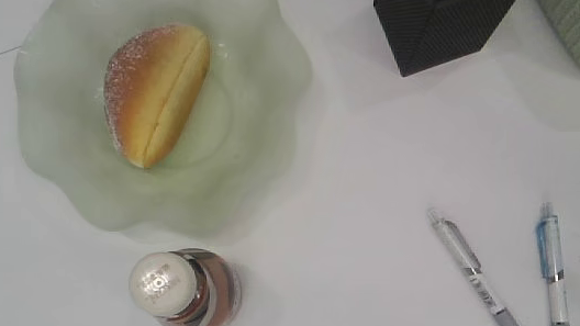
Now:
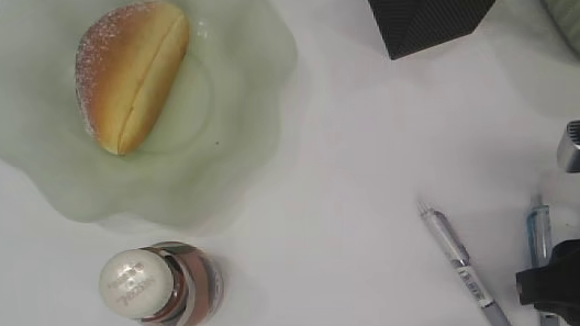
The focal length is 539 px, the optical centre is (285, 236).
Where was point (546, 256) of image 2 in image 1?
[556, 264]
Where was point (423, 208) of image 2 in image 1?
[435, 217]
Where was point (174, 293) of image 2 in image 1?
[197, 295]
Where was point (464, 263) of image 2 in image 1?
[475, 272]
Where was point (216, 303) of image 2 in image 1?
[236, 308]
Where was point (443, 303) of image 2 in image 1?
[455, 310]
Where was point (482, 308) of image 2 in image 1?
[494, 316]
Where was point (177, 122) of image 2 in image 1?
[198, 137]
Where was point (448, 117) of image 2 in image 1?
[458, 131]
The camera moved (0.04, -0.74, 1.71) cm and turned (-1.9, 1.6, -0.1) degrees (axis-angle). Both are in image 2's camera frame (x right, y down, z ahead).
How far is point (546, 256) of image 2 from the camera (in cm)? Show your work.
Match in image 1: (556, 264)
Lens distortion: small
Without the rotation = (556, 264) rotated by (1.9, -1.6, 0.1) degrees = (537, 246)
Parallax in y = 246 − 256 = -10 px
Pixels from centre = 246 − 236 = 10 px
Depth = (focal length × move down − pixels from centre × move ahead) / parallax = (539 × (-0.74) − 10 × 1.71) / (-10) = (-398.86 − 17.1) / (-10) = -415.96 / (-10) = 41.6 cm
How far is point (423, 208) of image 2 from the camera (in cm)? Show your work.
Match in image 1: (435, 217)
Lens distortion: small
Without the rotation = (435, 217) rotated by (1.9, -1.6, 0.1) degrees = (419, 200)
Parallax in y = 200 − 208 = -8 px, too small to triangulate
Estimated depth ≈ 42.2 cm
